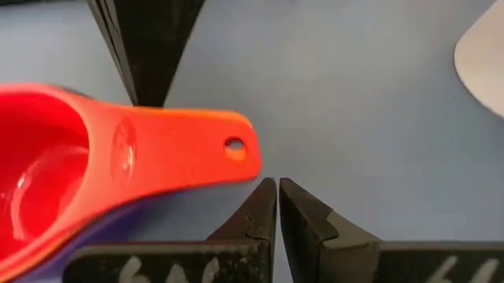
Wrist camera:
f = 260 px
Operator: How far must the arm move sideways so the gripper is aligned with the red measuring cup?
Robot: Left 71 millimeters
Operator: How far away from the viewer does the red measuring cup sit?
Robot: Roughly 97 millimeters
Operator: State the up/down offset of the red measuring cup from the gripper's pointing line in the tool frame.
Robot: Up 18 millimeters
